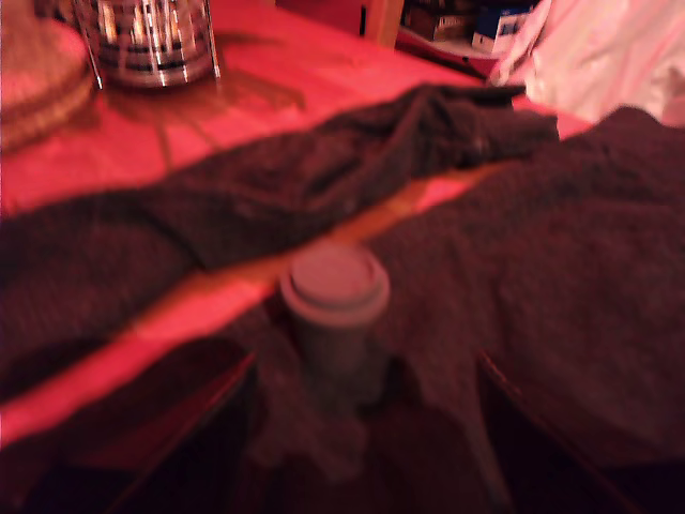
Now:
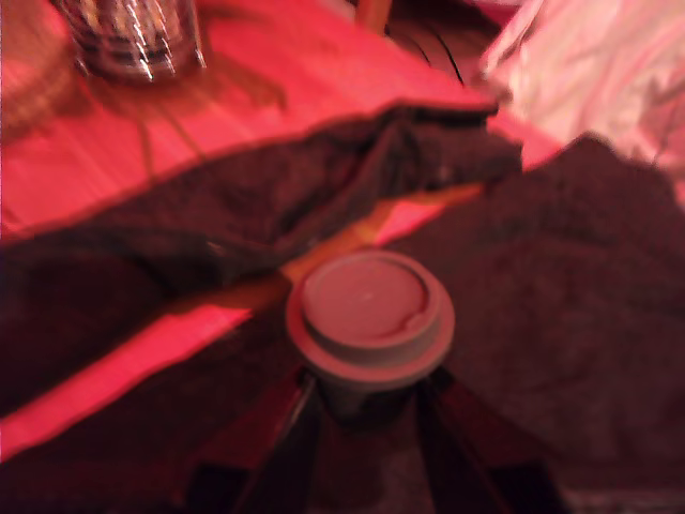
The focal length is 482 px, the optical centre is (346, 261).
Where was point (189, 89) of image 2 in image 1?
[207, 98]
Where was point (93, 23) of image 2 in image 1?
[112, 35]
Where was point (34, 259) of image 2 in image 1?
[48, 231]
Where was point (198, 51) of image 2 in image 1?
[215, 67]
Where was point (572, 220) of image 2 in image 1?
[624, 179]
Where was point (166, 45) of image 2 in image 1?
[183, 57]
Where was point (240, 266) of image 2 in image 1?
[271, 229]
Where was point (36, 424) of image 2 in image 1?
[45, 406]
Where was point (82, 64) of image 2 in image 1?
[100, 80]
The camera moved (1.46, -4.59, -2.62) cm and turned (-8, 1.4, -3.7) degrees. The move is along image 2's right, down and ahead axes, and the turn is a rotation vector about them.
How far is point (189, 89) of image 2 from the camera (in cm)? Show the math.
In image 1: (207, 98)
Lens distortion: small
With the camera's turn undone = (207, 98) rotated by (8, -1.4, 3.7) degrees = (199, 7)
Parallax in y = 7 - 89 = -82 px
Pixels from centre = 7 - 261 = -254 px
Depth = (focal length · move down - pixels from centre · move ahead) / parallax = (482 · (-4.59) - (-254) · (-2.62)) / (-82) = (-2212.38 - 665.48) / (-82) = -2877.86 / (-82) = 35.1 cm
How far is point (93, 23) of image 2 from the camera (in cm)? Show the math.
In image 1: (112, 35)
Lens distortion: small
With the camera's turn undone = (112, 35) rotated by (8, -1.4, 3.7) degrees = (96, -74)
Parallax in y = -74 - 23 = -97 px
Pixels from centre = -74 - 261 = -335 px
Depth = (focal length · move down - pixels from centre · move ahead) / parallax = (482 · (-4.59) - (-335) · (-2.62)) / (-97) = (-2212.38 - 877.7) / (-97) = -3090.08 / (-97) = 31.9 cm
